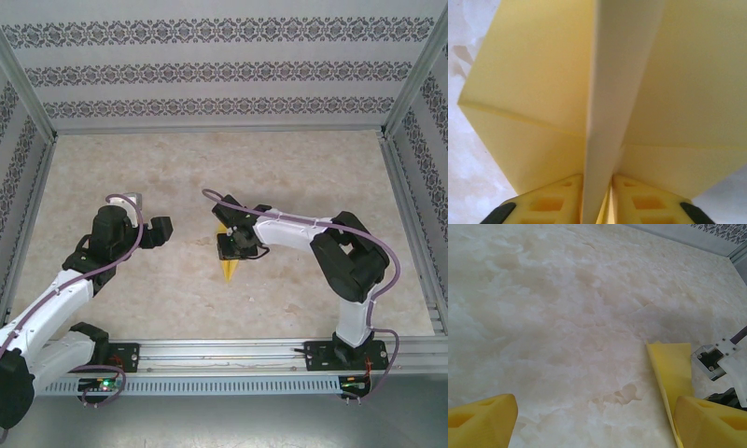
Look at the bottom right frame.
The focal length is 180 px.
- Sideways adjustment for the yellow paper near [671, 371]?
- 12.1 cm right
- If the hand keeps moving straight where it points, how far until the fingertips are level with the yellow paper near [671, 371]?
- 17.2 cm
